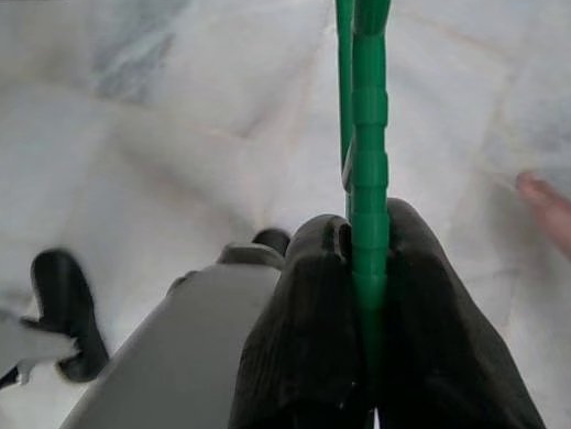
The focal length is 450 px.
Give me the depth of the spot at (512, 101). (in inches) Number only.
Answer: 24.7
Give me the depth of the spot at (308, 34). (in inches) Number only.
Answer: 25.0
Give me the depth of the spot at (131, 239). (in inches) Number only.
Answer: 25.8
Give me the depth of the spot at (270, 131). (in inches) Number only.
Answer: 25.2
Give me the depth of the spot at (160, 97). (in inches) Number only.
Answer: 25.5
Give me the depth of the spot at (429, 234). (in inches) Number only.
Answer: 3.0
